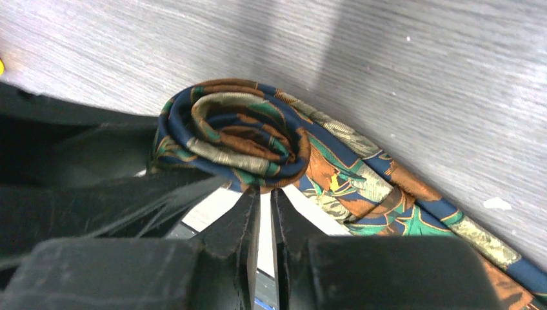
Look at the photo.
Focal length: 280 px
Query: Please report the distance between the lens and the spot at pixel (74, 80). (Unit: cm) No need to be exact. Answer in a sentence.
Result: From where the picture was taken, the spot at pixel (74, 80) is about 27 centimetres away.
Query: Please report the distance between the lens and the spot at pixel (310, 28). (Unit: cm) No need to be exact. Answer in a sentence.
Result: From where the picture was taken, the spot at pixel (310, 28) is about 14 centimetres away.
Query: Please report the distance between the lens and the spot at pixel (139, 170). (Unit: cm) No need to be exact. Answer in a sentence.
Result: From where the picture was taken, the spot at pixel (139, 170) is about 15 centimetres away.
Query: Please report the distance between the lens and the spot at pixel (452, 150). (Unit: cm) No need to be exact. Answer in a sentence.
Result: From where the picture was taken, the spot at pixel (452, 150) is about 14 centimetres away.
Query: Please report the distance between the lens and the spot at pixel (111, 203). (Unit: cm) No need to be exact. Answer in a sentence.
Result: From where the picture was taken, the spot at pixel (111, 203) is about 10 centimetres away.
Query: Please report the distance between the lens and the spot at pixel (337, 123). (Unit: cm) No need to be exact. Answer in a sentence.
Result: From where the picture was taken, the spot at pixel (337, 123) is about 16 centimetres away.
